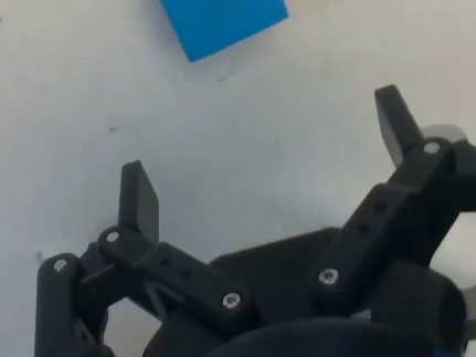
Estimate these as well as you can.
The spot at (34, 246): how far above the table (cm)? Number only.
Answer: 0.0
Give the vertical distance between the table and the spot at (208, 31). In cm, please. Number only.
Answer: 5.0
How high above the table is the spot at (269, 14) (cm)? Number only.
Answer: 5.0
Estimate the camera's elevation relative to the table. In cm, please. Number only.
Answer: 35.3
